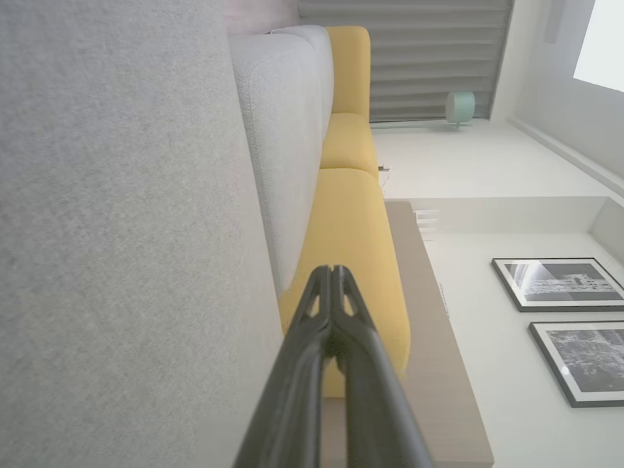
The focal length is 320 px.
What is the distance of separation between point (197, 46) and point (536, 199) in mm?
2301

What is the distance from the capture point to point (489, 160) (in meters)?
2.524

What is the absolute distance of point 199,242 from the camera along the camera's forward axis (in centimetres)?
26.0

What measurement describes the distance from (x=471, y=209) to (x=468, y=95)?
1.589m

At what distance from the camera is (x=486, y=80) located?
11.170 ft

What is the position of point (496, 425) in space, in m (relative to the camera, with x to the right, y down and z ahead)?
(0.682, 0.710, 1.090)

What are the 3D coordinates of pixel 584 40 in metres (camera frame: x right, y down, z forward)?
(2.149, -1.537, 2.352)

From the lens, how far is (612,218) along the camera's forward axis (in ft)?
6.113

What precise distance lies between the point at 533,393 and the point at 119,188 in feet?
5.106

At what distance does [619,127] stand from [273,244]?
276.7 cm

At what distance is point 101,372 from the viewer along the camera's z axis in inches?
6.44

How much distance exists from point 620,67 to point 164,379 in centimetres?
314.1

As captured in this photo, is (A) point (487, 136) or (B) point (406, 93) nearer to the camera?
(A) point (487, 136)

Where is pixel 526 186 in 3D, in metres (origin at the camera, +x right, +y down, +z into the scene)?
(1.475, -0.330, 2.098)

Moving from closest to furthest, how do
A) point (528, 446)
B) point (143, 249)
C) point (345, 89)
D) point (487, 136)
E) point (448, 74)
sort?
point (143, 249) → point (528, 446) → point (345, 89) → point (487, 136) → point (448, 74)

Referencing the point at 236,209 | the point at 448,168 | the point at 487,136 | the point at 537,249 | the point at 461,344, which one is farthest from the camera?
the point at 487,136

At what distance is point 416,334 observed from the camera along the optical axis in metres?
1.161

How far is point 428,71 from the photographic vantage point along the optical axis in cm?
340.3

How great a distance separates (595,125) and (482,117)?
55.36 inches

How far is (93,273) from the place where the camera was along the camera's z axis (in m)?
0.160

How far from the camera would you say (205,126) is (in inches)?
11.18

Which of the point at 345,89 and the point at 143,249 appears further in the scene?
the point at 345,89

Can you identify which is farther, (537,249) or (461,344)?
(537,249)
